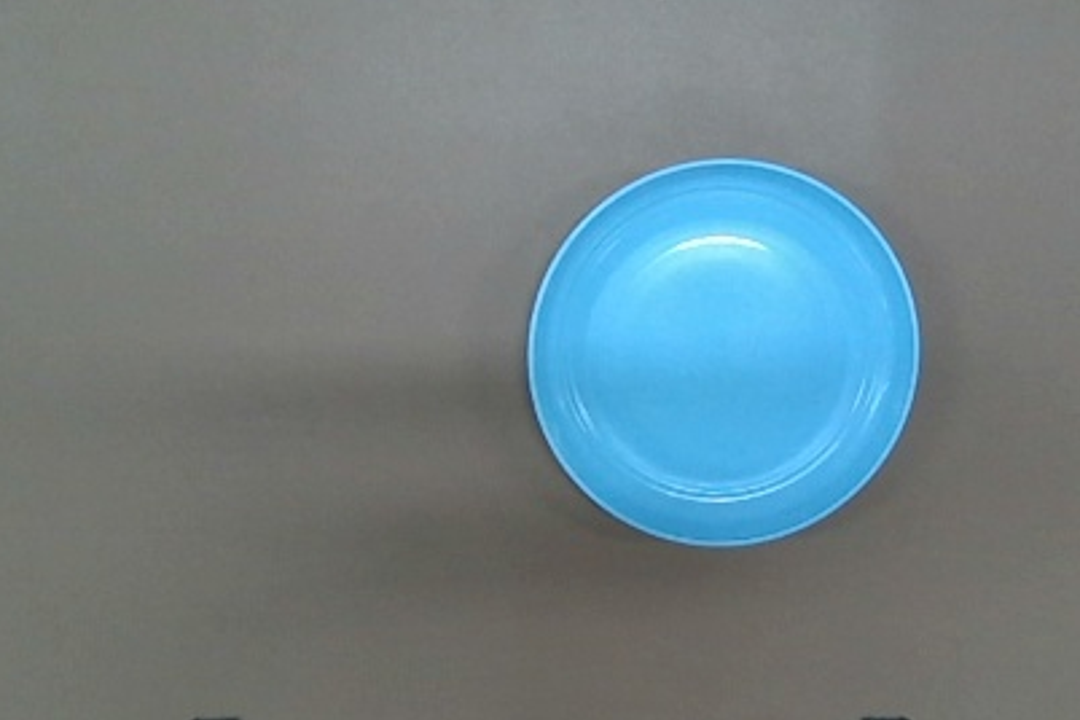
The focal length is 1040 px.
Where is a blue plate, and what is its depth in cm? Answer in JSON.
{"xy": [724, 329], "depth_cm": 53.9}
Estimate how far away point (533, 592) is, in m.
0.56
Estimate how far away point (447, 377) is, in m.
0.54
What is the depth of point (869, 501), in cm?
56.1
